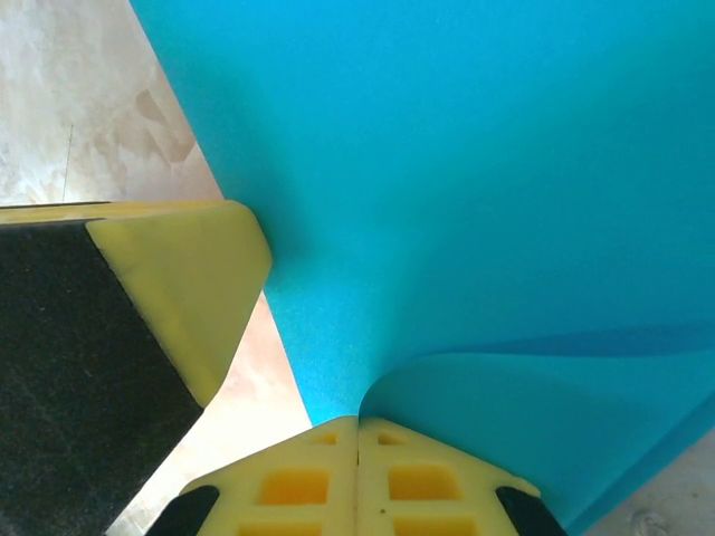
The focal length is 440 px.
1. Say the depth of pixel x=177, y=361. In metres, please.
Pixel x=177, y=361 sits about 0.066 metres away.
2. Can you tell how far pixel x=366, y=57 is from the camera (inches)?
2.8 inches, roughly.
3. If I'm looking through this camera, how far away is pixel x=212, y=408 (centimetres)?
Approximately 14.8 centimetres.
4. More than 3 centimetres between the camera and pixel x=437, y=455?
yes
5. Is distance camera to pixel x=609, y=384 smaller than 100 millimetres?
yes
